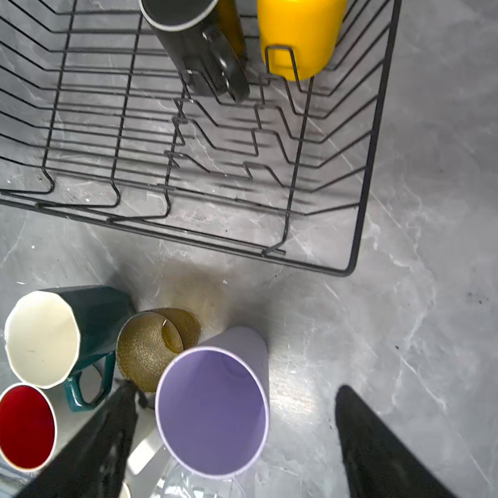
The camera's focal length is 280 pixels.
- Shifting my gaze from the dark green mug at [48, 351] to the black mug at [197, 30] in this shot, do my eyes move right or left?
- Right
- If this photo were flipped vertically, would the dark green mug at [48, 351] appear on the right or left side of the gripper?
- Left
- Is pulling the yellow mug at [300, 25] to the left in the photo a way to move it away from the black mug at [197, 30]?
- No
